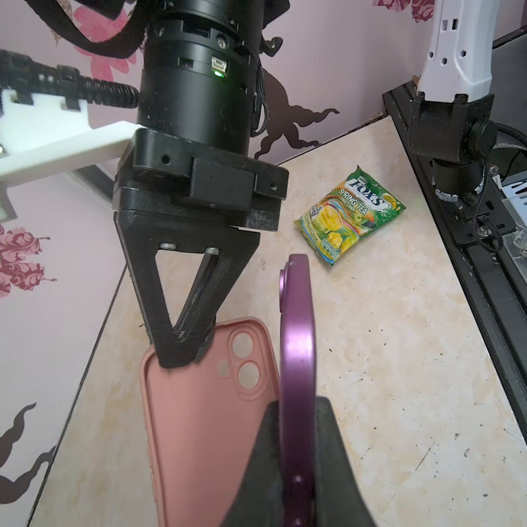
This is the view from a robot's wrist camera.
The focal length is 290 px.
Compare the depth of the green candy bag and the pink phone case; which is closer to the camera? the pink phone case
